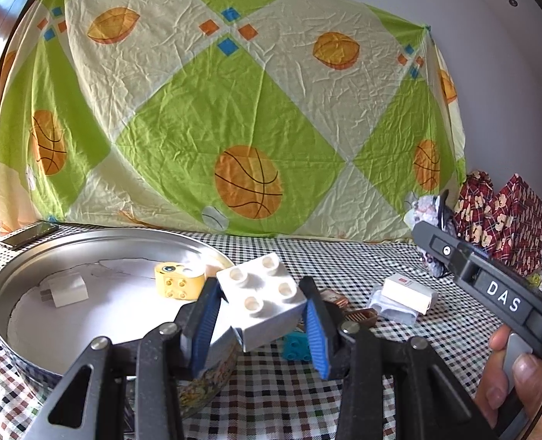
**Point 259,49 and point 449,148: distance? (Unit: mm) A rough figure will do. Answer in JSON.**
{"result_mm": 714}

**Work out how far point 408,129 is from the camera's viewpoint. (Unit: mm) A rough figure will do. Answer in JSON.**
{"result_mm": 574}

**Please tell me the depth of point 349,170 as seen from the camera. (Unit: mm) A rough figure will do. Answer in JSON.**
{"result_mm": 559}

